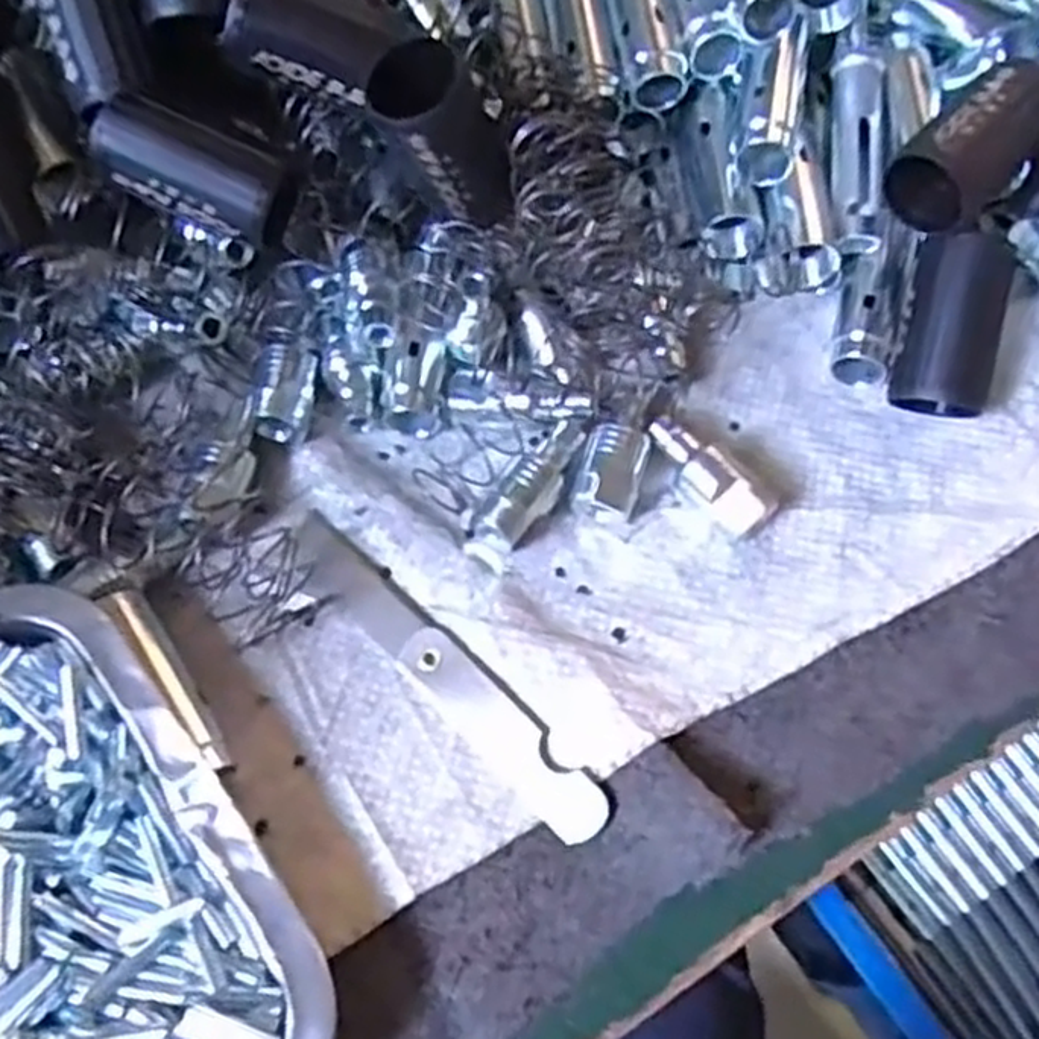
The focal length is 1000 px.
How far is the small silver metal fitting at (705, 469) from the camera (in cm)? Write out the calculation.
Edges: (652, 422), (761, 527)
Physical size ≈ 5.4 cm
Size in the image = √((761 − 652)² + (527 − 422)²) = 151 px
Depth = focal length × physical size ÷ size in the image = 1000 × 5.4 ÷ 151 = 35.8 cm
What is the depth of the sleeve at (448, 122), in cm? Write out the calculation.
Edges: (391, 48), (500, 223)
Physical size ≈ 6.8 cm
Size in the image = √((500 − 391)² + (223 − 48)²) = 206 px
Depth = focal length × physical size ÷ size in the image = 1000 × 6.8 ÷ 206 = 33.0 cm
